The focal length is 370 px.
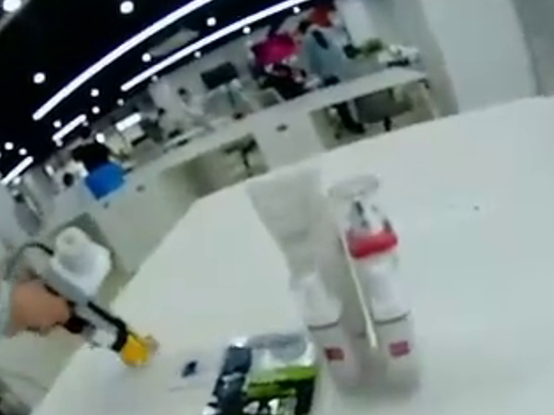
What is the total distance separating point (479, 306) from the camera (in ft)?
1.06

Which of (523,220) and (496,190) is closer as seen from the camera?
(523,220)

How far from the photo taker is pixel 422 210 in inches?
21.77

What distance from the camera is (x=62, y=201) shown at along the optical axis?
10.370 ft

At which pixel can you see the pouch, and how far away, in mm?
(261, 396), 327 mm

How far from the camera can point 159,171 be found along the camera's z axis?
8.882 ft

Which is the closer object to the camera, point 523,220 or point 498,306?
point 498,306

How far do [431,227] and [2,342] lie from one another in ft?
6.75

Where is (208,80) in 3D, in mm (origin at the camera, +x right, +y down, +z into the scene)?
(-1008, -2037, 5490)

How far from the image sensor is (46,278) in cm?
35.0

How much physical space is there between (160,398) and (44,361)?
1.90 m

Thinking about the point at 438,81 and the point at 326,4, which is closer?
the point at 438,81

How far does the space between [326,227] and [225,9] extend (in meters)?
6.04

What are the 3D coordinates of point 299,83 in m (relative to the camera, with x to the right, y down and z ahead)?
(0.296, -1.505, 4.275)

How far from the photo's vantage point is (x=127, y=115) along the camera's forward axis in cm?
533.8

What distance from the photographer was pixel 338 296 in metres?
0.27

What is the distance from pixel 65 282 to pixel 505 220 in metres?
0.56

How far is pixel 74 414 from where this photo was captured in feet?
1.32
